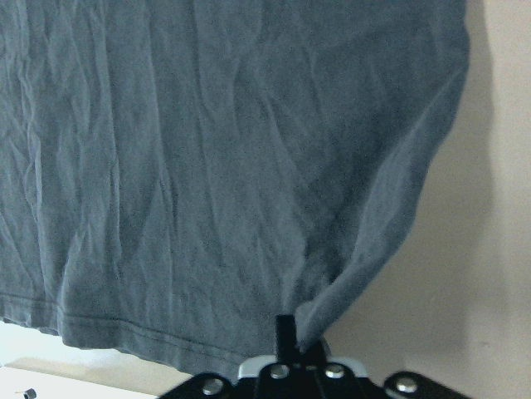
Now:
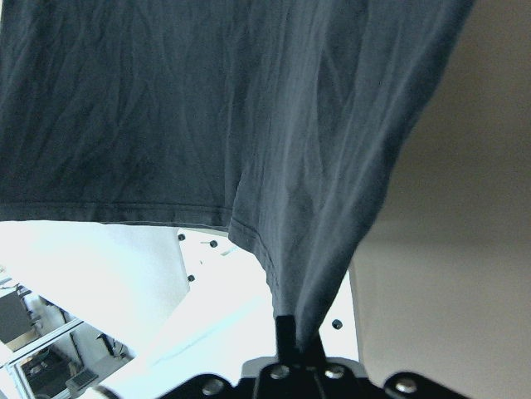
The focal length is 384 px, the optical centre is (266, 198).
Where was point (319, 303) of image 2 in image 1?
on the gripper
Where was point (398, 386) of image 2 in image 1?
on the gripper
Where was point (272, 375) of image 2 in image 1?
on the gripper
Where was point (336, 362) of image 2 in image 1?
on the gripper
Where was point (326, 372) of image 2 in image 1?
on the gripper
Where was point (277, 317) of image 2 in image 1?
on the gripper
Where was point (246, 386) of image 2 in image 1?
on the gripper
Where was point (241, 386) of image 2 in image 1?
on the gripper
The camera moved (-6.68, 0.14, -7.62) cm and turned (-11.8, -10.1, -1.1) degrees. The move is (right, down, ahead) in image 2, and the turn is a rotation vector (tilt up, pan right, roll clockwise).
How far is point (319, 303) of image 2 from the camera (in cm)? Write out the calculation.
Same point in image 1: it moves with the camera, so can't triangulate
Depth ≈ 15.2 cm
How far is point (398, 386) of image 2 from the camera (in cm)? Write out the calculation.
Same point in image 1: it moves with the camera, so can't triangulate
Depth ≈ 9.5 cm
